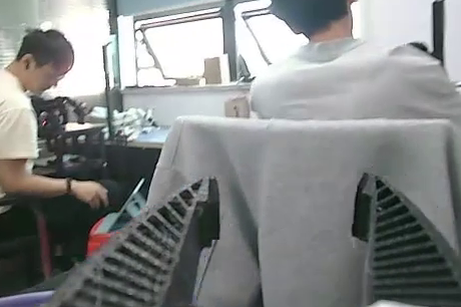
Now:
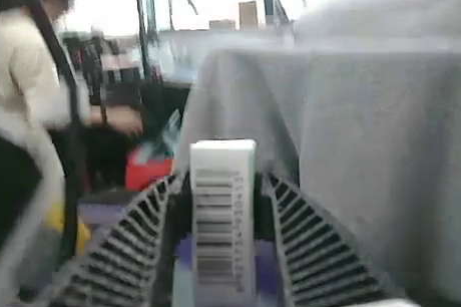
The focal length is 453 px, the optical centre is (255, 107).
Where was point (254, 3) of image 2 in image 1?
[218, 59]
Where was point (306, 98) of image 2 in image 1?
[262, 169]
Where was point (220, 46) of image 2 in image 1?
[183, 120]
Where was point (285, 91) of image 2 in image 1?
[243, 162]
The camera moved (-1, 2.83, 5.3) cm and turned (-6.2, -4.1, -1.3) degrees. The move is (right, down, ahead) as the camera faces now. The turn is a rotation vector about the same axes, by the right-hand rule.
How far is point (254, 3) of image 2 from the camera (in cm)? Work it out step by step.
Same point in image 1: (218, 59)
Lens distortion: small
Corrected for the turn = (218, 59) rotated by (6.2, 4.1, 1.3) degrees = (252, 8)
Parallax in y = 8 - 3 = 5 px, too small to triangulate
Estimated depth ≈ 265.1 cm
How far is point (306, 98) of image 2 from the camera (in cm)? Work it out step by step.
Same point in image 1: (262, 169)
Lens distortion: small
Corrected for the turn = (262, 169) rotated by (6.2, 4.1, 1.3) degrees = (293, 120)
Parallax in y = 120 - 98 = 22 px
Pixels from centre = 120 - 107 = 13 px
Depth = (focal length × move down - pixels from centre × move ahead) / parallax = (453 × 2.83 - 13 × 5.3) / 22 = (1281.99 - 68.9) / 22 = 1213.09 / 22 = 55.1 cm
